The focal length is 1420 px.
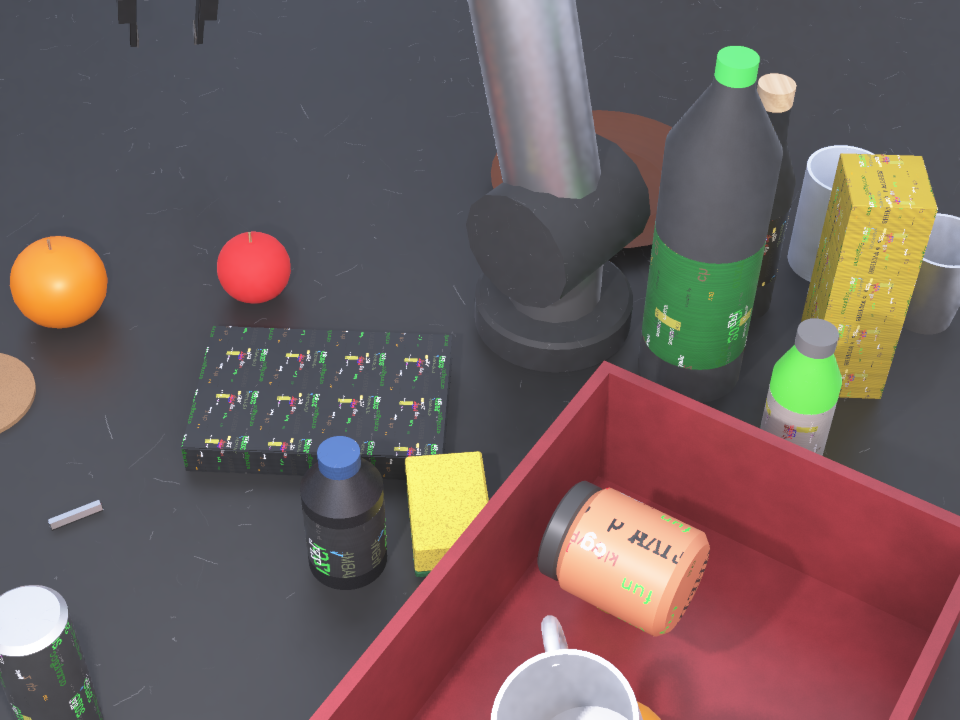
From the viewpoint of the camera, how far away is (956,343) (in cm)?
125.4

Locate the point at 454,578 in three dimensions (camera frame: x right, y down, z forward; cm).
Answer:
(-1.7, 14.4, 93.8)

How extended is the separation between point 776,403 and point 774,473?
0.249 feet

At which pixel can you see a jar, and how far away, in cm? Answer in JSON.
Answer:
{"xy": [623, 557], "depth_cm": 92.5}

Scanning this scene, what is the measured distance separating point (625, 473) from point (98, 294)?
483mm

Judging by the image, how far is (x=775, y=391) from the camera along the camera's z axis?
1.07 metres

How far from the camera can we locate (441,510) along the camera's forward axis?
1.07 metres

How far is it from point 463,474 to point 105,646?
0.29m

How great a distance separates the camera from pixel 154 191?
139.6cm

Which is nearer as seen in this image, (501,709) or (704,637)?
(501,709)

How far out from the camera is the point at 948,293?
121.8 cm

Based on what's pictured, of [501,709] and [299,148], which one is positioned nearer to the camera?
[501,709]

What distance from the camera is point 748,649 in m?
1.02

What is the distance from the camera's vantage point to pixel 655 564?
918mm

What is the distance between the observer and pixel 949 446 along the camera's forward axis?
1.17 m

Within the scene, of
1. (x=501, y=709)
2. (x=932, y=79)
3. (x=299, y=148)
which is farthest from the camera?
(x=932, y=79)

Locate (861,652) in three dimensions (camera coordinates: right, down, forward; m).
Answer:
(0.274, 0.210, 1.020)

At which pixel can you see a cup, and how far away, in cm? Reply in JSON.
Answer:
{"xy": [937, 280], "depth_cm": 120.7}

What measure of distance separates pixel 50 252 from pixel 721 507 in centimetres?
60.2
